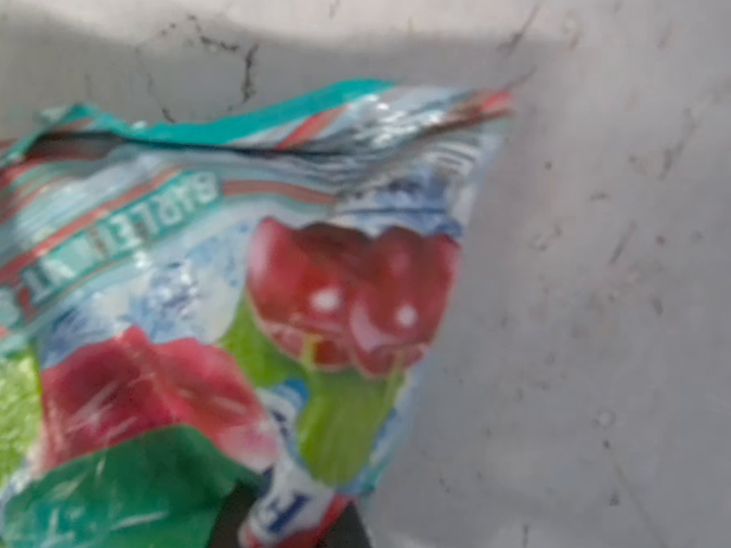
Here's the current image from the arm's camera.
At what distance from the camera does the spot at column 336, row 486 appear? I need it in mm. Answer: Approx. 84 mm
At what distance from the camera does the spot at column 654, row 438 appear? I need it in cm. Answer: Approx. 10.6 cm
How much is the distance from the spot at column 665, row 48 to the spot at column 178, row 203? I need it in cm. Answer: Approx. 7.9 cm
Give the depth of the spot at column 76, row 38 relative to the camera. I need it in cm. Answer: Approx. 9.7 cm
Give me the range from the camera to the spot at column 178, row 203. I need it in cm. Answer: Approx. 7.7 cm
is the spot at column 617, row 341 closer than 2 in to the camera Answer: No
